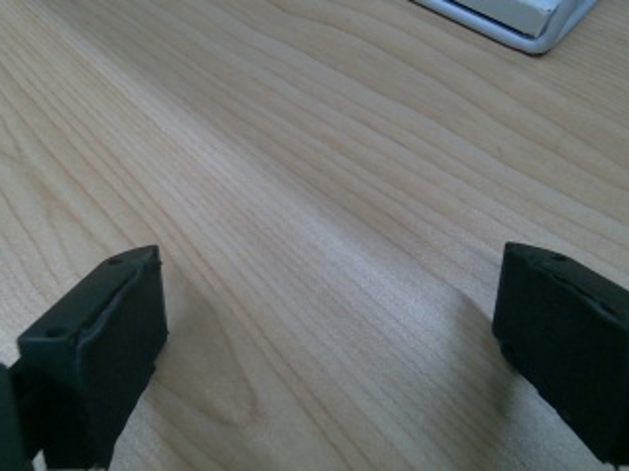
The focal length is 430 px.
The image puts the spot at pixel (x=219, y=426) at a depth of 92 mm.
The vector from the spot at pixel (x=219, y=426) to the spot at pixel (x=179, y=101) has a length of 100 mm.
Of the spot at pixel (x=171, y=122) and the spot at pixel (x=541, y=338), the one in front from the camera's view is the spot at pixel (x=541, y=338).
